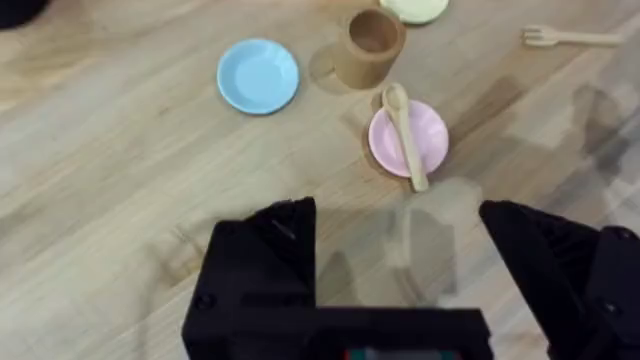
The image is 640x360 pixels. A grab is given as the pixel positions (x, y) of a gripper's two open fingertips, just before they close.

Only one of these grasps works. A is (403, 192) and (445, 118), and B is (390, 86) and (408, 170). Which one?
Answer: A

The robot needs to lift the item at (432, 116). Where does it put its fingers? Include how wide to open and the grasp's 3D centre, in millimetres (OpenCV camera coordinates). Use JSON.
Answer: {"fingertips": [[363, 154], [432, 106]], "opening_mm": 90, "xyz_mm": [81, -54, 363]}

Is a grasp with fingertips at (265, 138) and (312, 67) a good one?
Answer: No

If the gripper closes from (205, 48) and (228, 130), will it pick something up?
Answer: No

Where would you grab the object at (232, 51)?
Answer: [[213, 85], [303, 73]]

